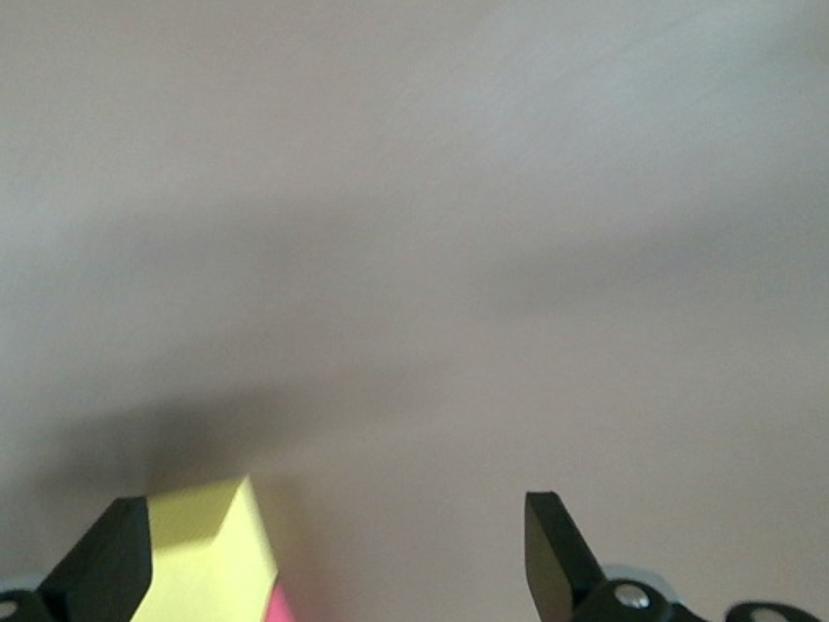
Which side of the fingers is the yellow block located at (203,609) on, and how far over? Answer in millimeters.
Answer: That's 71 mm to the left.
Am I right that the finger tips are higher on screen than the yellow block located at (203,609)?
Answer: Yes.
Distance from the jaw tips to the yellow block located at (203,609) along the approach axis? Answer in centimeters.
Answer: 12.1 cm or so.
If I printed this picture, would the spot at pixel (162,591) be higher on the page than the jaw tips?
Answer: No.
